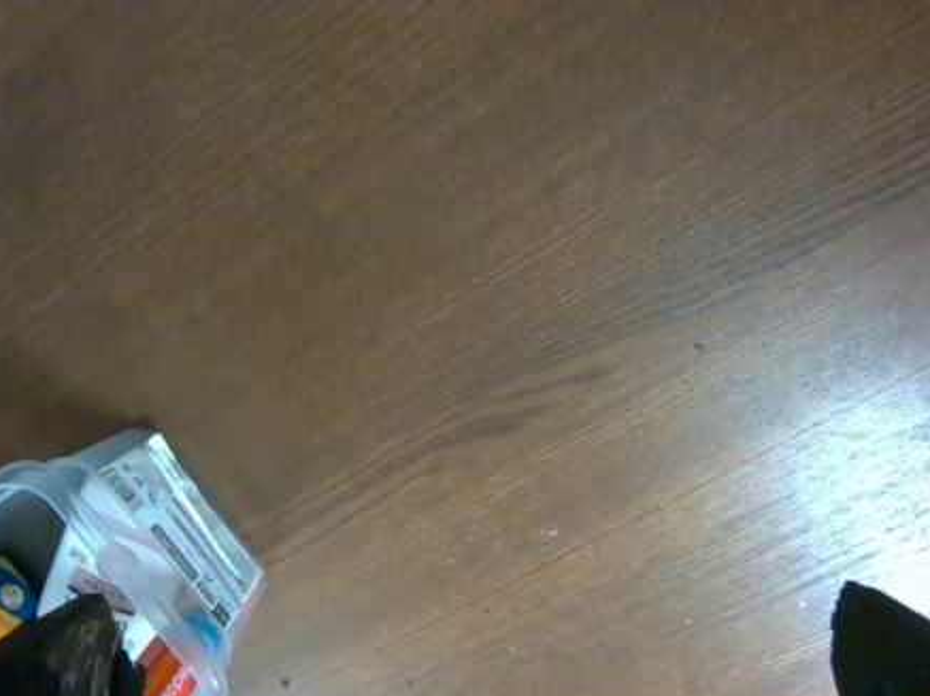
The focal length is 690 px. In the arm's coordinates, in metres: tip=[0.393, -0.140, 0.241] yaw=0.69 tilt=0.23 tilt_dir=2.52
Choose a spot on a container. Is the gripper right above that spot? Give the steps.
Container: at (118, 496)
Going straight down, the gripper lands at: (483, 348)
Error right in the picture ≈ -0.155 m
Error up in the picture ≈ -0.057 m
Picture right, in the arm's axes = (cos(yaw), sin(yaw)) = (cos(0.69), sin(0.69)) = (0.771, 0.637)
Picture up, in the arm's axes = (-sin(yaw), cos(yaw)) = (-0.637, 0.771)
Move = error right × picture right + error up × picture up = -0.155 × (0.771, 0.637) + (-0.057) × (-0.637, 0.771) = (-0.083, -0.143) m
Goal = tip + move = (0.393, -0.140) + (-0.083, -0.143) = (0.310, -0.283) m
Distance to move = √((-0.083)² + (-0.143)²) = 0.165 m
Lined up (within 0.02 m)? 0.165 ≥ 0.02, so no
